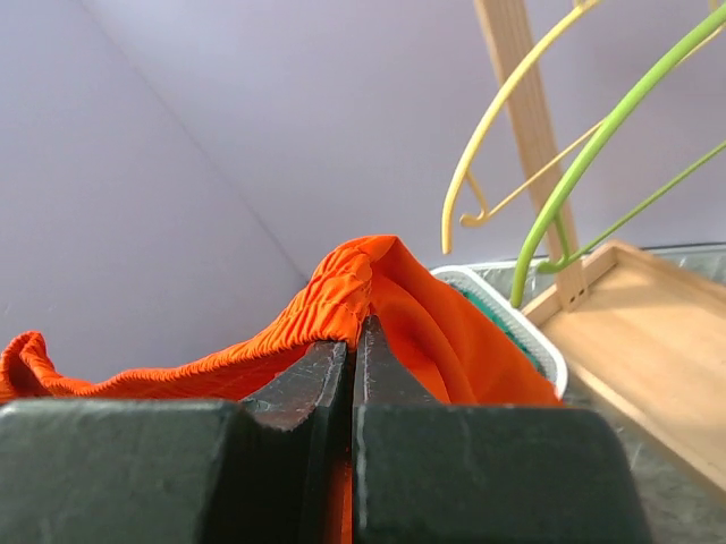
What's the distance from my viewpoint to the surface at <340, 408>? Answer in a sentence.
It's 3.1 in away.
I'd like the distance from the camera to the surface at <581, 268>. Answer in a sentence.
The depth is 27.9 in.
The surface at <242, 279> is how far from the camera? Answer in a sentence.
It's roughly 39.4 in from the lens.
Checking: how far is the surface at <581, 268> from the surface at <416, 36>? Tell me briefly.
Roughly 17.1 in.
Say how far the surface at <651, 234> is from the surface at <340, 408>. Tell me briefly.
Approximately 33.1 in.
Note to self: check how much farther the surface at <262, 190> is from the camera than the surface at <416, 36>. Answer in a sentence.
It's 13.8 in deeper.
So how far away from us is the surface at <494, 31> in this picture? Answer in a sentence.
It's about 18.2 in away.
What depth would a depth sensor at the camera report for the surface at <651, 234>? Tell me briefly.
Around 29.9 in.
